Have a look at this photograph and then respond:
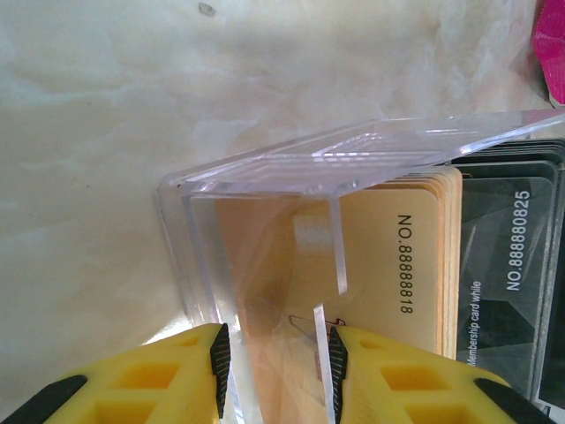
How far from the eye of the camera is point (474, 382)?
0.062 metres

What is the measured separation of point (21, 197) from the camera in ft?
0.240

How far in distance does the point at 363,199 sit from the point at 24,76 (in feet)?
0.246

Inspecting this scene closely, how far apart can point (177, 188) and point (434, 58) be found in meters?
0.139

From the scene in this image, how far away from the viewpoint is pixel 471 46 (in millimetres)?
183

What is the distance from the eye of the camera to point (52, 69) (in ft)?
0.239

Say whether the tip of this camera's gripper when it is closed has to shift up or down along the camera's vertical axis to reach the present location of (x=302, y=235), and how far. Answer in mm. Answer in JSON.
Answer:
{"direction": "up", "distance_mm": 30}

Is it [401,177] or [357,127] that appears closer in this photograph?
[401,177]

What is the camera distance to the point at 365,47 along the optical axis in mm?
132

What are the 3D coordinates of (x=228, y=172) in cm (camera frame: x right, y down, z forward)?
(-1.4, -1.2, 9.8)

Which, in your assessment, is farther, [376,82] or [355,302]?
[376,82]

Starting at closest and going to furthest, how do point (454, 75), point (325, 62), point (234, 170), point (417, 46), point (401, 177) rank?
point (401, 177), point (234, 170), point (325, 62), point (417, 46), point (454, 75)

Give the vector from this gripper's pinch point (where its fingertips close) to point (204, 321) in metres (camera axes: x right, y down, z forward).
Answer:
(-0.023, -0.001, 0.014)

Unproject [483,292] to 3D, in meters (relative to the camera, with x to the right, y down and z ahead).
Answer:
(0.054, 0.020, 0.090)

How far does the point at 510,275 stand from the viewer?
3.42 inches

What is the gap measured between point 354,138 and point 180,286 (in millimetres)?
79

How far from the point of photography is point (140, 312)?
0.309ft

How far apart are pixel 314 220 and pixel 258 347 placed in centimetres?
5.0

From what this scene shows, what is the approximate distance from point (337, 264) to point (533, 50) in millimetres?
261

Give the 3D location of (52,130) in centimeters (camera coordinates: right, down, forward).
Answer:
(-4.9, -1.8, 7.5)

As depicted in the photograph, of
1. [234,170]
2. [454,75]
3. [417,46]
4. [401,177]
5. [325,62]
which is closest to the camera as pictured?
[401,177]

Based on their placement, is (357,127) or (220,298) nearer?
(220,298)

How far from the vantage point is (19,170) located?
0.072 meters

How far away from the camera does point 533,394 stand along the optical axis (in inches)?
3.78

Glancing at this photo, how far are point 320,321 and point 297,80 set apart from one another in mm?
76

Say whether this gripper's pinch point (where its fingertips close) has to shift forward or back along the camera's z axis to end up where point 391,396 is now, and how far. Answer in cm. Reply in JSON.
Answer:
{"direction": "back", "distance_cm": 3.5}

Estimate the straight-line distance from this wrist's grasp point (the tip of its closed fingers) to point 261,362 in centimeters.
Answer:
1.6
